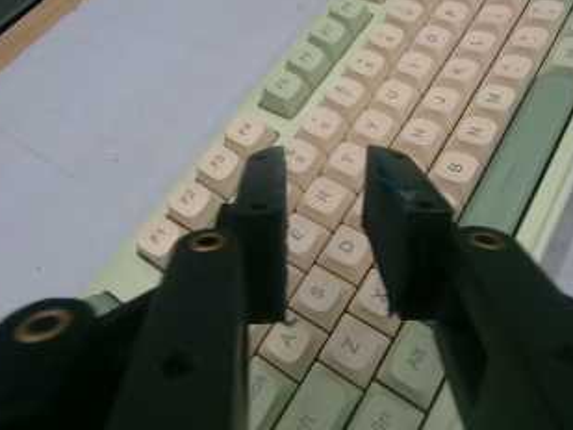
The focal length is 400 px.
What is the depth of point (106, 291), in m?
0.158
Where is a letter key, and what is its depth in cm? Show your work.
Location: (332, 195)
Opposite edges: (306, 190), (344, 213)
Apparent size = sqrt((344 - 306)^2 + (213 - 190)^2) = 44 px
Actual size ≈ 1.7 cm
Depth = focal length * actual size / apparent size = 400 * 1.7 / 44 = 15.5 cm
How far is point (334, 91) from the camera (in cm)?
17.6
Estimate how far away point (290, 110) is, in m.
0.180
